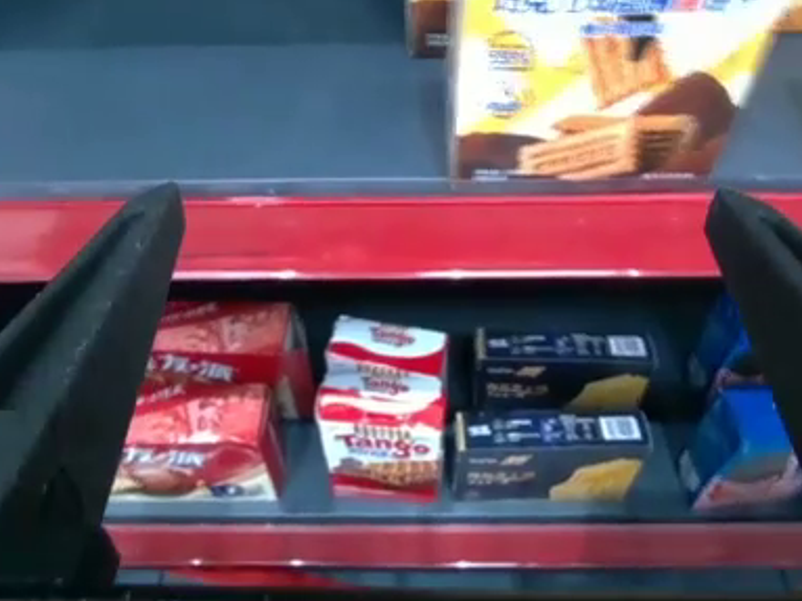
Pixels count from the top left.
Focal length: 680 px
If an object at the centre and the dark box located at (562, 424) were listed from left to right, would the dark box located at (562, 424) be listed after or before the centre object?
After

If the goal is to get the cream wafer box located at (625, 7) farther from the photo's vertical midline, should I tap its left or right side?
Left

